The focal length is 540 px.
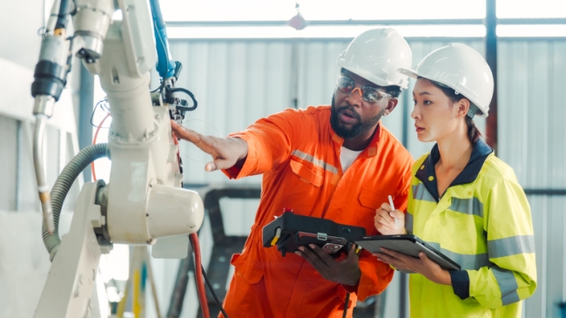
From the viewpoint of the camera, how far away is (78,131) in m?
4.19

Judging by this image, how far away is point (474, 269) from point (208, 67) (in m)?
3.61

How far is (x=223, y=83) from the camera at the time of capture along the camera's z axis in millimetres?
4883

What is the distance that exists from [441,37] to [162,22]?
376 centimetres

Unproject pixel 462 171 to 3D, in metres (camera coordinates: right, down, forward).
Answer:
(0.61, 0.04, 1.81)

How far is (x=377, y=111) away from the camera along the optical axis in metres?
2.37

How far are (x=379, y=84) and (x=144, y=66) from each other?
1.38 metres

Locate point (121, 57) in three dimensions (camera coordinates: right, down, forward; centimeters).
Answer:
(-35, -22, 118)

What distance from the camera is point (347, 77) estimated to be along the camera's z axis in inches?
94.0

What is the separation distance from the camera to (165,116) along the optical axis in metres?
1.37

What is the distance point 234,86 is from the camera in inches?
192

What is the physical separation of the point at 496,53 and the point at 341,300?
3.08 meters

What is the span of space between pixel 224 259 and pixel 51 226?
366 centimetres

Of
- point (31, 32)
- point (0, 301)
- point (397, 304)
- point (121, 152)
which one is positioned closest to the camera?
point (121, 152)

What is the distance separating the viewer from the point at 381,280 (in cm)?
216

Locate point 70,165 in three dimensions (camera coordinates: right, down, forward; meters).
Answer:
(-0.57, 0.02, 1.44)

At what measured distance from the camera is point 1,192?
2.56 m

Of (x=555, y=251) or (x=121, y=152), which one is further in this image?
(x=555, y=251)

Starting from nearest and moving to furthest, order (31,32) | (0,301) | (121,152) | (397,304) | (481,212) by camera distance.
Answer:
(121,152), (481,212), (0,301), (31,32), (397,304)

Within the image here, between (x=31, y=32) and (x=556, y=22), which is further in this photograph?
(x=556, y=22)

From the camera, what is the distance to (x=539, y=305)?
4578mm

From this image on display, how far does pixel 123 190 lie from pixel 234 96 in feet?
12.1

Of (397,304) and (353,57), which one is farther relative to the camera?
(397,304)
